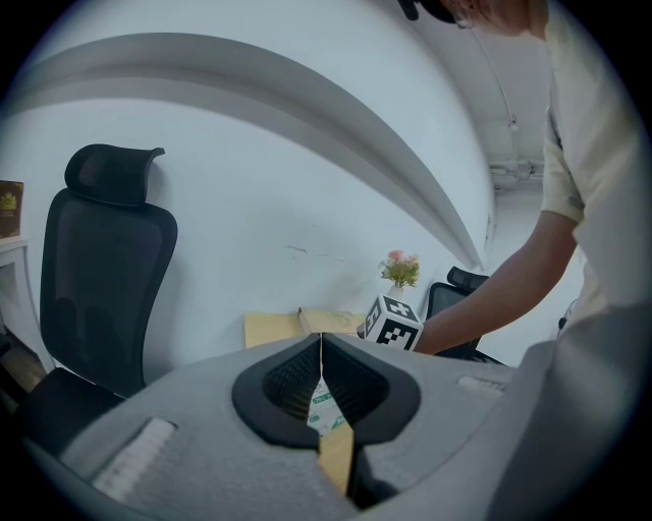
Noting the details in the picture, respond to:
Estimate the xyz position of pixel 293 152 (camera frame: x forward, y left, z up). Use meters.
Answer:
(0.452, 0.097, 0.359)

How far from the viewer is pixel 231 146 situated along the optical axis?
1.190 feet

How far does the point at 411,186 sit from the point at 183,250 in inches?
41.56

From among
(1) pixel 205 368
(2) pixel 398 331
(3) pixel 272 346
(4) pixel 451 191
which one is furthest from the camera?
(4) pixel 451 191

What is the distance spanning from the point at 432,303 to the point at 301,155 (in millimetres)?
1291

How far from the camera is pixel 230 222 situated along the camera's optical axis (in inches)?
16.44

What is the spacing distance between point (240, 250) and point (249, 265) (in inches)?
2.09

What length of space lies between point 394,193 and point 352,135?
0.348 m

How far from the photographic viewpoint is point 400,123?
431 millimetres

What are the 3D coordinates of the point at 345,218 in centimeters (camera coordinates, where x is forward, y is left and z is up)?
(60.0, -9.2, 16.2)

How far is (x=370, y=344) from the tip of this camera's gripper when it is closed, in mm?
34

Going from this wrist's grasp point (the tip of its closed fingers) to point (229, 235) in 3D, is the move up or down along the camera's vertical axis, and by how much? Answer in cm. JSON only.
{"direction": "up", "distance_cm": 12.4}

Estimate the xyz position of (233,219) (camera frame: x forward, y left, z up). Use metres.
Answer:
(0.420, 0.269, 0.119)

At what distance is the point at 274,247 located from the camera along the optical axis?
1.631 feet

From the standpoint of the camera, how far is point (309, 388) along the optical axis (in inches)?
3.14

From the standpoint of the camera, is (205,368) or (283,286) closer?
(205,368)

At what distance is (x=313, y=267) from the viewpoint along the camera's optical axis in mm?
578

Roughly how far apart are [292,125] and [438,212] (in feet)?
3.439

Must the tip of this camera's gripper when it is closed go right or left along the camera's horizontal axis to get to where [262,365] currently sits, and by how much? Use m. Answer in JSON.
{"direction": "left", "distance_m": 0.036}

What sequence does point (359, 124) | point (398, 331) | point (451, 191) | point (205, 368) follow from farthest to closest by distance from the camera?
point (451, 191) > point (359, 124) > point (398, 331) > point (205, 368)

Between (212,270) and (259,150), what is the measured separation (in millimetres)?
404

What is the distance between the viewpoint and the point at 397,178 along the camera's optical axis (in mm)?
694

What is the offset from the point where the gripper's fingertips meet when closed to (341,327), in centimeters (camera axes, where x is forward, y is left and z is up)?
(38.3, -5.6, -18.0)

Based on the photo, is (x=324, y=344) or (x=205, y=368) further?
(x=324, y=344)

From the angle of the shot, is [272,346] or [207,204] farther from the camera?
[207,204]

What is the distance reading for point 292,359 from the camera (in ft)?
0.228

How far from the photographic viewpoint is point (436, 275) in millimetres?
1142
